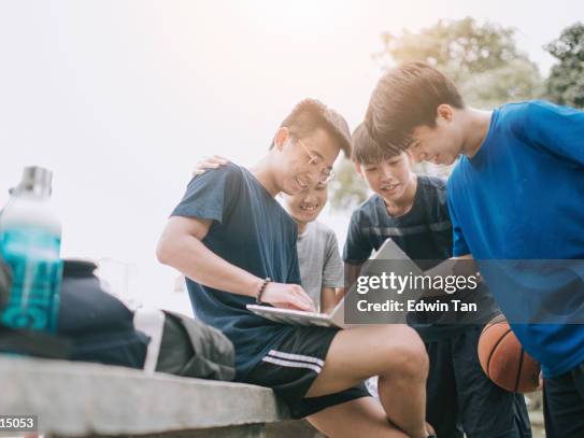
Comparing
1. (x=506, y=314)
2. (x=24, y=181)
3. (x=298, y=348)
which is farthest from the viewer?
(x=506, y=314)

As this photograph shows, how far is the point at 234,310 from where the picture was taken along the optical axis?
227 cm

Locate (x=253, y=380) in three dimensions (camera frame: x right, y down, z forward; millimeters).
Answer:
(-140, 582, 2051)

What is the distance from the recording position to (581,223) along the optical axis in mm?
2178

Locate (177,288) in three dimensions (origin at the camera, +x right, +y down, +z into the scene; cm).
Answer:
(-62, 38, 310)

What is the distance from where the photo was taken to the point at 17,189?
119cm

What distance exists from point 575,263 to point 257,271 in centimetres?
125

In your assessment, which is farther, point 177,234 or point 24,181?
point 177,234

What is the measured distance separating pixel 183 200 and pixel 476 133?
4.47 ft

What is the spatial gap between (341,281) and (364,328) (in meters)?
2.07

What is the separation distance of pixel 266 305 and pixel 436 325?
1363 mm

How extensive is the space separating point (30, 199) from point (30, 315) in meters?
0.25

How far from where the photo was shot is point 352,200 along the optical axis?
49.1 feet

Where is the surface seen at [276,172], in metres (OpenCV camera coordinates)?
(-0.07, -0.22, 2.72)

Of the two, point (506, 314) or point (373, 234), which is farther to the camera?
point (373, 234)

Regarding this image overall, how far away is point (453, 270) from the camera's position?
10.1 ft

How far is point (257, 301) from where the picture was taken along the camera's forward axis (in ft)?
7.02

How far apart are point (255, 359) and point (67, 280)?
97cm

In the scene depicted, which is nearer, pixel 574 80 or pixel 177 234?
pixel 177 234

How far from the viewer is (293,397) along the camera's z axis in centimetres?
209

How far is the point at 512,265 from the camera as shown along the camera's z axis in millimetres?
2398

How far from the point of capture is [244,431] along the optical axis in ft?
6.10

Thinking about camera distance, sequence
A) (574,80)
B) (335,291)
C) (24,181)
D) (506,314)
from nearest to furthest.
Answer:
(24,181) → (506,314) → (335,291) → (574,80)
